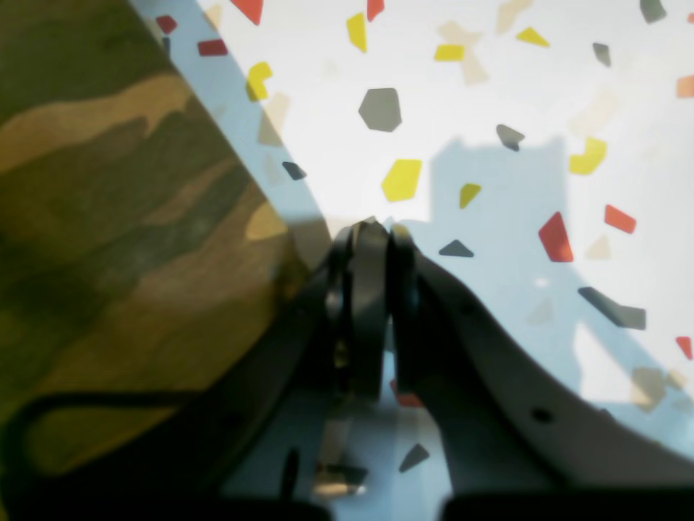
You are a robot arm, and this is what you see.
(1) Find the depth of the spot at pixel (x=547, y=462).
Options: 10.3 cm | 21.8 cm | 46.3 cm | 4.8 cm
Solution: 4.8 cm
(2) Find the depth of the spot at pixel (x=543, y=451).
Options: 2.8 cm | 4.9 cm
Solution: 4.9 cm
(3) Find the depth of the spot at pixel (x=249, y=395).
Options: 3.3 cm | 6.4 cm
Solution: 6.4 cm
(4) Find the depth of the spot at pixel (x=246, y=379).
Options: 3.5 cm | 6.7 cm | 1.8 cm | 12.9 cm
Solution: 6.7 cm
